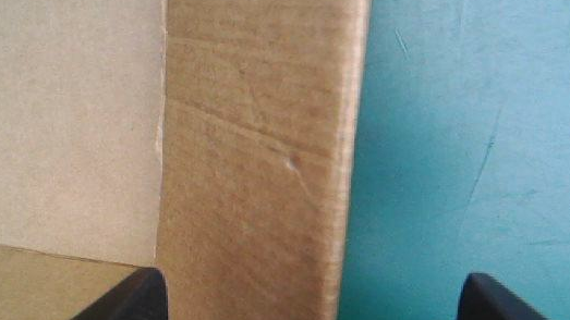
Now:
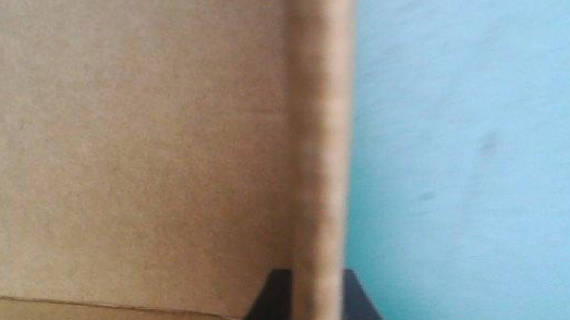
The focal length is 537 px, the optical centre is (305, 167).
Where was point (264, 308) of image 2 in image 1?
on the gripper
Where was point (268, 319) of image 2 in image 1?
on the gripper
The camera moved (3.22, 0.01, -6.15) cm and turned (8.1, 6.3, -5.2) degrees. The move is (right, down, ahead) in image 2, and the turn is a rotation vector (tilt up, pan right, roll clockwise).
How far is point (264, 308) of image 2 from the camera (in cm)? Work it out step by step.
Match in image 1: it moves with the camera, so can't triangulate
Depth ≈ 9.8 cm
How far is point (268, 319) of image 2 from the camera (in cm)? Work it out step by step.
Match in image 1: it moves with the camera, so can't triangulate
Depth ≈ 9.4 cm
